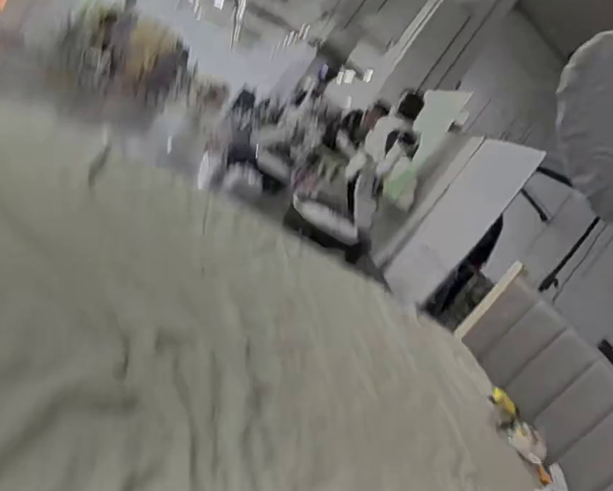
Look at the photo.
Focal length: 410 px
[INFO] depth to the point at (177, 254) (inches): 22.5
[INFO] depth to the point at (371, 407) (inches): 21.6
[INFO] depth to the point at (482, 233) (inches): 119.5
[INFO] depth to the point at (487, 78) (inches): 231.6
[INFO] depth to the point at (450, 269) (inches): 123.5
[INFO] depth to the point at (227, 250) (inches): 27.7
